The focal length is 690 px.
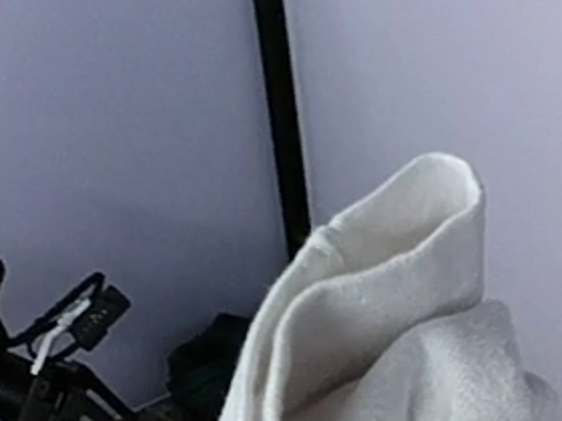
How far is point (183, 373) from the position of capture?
0.899 metres

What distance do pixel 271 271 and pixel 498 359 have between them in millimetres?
966

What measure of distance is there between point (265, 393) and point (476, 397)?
0.104 feet

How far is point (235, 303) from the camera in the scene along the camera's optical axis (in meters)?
1.039

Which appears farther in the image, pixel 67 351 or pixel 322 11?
pixel 322 11

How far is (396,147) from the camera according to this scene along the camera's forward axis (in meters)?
0.784

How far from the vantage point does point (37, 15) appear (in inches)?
28.99

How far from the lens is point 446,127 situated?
0.696m

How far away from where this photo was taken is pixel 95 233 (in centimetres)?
87.1

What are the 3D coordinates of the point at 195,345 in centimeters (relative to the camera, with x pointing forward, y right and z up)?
(93.7, -11.8, -18.8)

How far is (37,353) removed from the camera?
56.0 centimetres

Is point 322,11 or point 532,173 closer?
point 532,173

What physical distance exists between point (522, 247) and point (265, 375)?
0.619 m

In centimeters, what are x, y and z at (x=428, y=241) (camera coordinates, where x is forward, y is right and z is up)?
(10.1, 2.2, -0.5)

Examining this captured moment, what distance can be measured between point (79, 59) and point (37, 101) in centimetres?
7.1

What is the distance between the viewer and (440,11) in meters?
0.643

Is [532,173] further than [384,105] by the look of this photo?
No

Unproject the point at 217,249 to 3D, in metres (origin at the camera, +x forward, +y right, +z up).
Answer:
(0.989, -0.091, -0.056)

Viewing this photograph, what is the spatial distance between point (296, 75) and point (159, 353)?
447mm

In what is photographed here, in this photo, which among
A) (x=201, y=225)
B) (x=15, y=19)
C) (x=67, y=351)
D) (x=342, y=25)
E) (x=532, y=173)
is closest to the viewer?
(x=67, y=351)

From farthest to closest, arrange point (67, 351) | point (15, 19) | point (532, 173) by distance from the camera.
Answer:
1. point (15, 19)
2. point (532, 173)
3. point (67, 351)

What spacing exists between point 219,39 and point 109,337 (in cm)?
43.6

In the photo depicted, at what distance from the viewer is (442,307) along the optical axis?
105 mm
